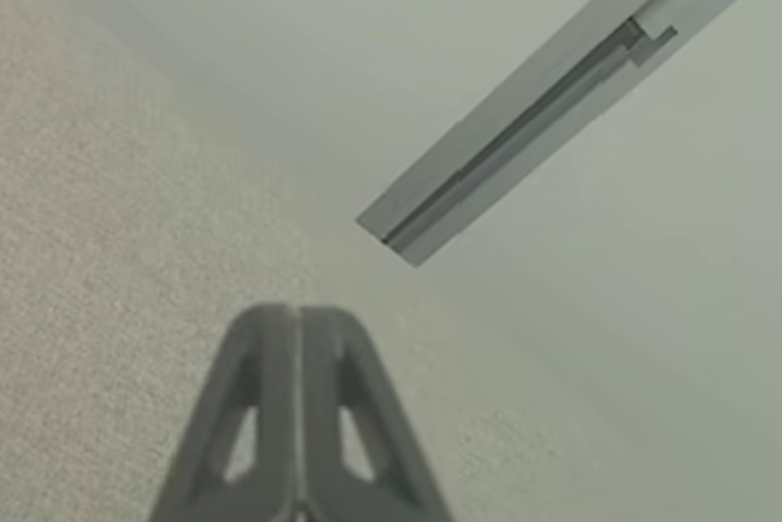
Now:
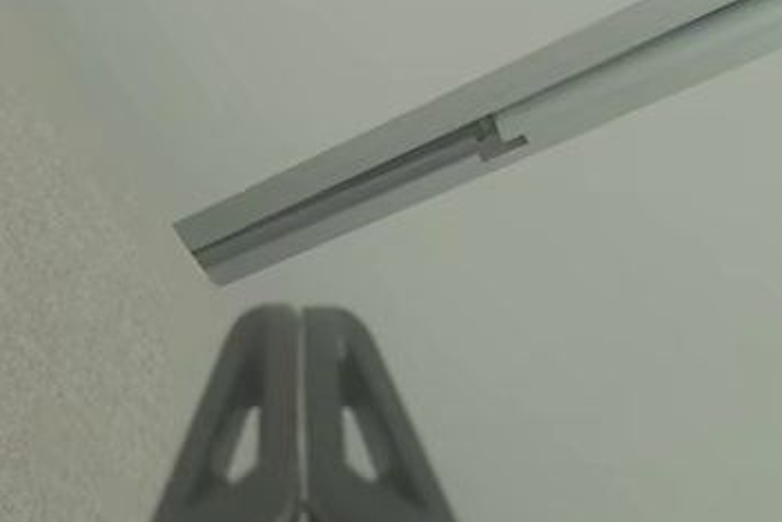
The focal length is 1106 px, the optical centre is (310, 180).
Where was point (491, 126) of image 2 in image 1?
[636, 27]
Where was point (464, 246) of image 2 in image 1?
[646, 156]
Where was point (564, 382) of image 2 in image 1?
out of view
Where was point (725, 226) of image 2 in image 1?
out of view
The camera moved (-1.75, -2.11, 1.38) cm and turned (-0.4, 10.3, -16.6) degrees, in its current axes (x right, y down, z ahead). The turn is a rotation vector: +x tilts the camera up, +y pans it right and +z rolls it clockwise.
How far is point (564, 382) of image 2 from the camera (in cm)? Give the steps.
Match in image 1: out of view, so can't triangulate
Depth by eye ≈ 81.1 cm
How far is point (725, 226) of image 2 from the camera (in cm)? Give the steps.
Match in image 1: out of view, so can't triangulate
Depth by eye ≈ 72.8 cm
